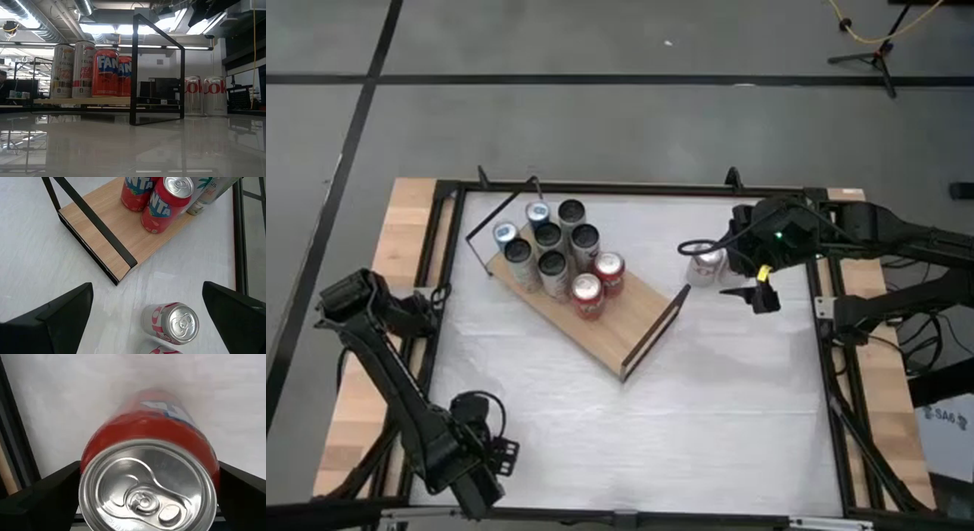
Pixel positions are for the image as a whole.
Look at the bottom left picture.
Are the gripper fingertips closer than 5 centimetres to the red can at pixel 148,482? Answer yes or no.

yes

